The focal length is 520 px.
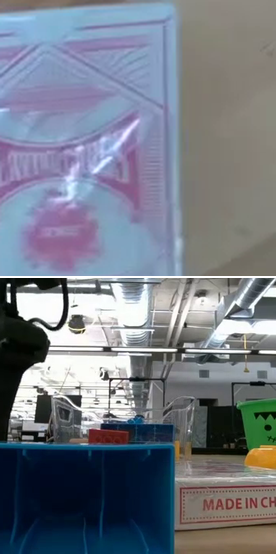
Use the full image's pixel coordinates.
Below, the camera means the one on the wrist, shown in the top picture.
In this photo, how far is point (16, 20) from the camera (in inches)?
4.93

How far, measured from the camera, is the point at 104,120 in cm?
13.5

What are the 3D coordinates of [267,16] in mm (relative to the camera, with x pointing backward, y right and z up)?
(-159, 36, 35)

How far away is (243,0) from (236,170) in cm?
5.1

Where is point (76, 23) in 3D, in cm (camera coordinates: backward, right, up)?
(-12.8, -1.5, 2.8)

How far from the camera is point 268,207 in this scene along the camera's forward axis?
6.94 inches

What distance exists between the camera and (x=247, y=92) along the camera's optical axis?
0.539 feet

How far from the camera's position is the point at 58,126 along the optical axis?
5.22 inches

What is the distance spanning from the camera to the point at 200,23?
156 mm

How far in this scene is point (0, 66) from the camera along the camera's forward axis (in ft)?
0.414

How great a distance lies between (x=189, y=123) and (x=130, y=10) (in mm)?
46

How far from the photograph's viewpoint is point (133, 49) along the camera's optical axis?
132 millimetres

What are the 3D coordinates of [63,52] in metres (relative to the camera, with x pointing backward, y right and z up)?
(-0.128, -0.019, 0.021)

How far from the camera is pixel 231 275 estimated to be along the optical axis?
0.181 meters
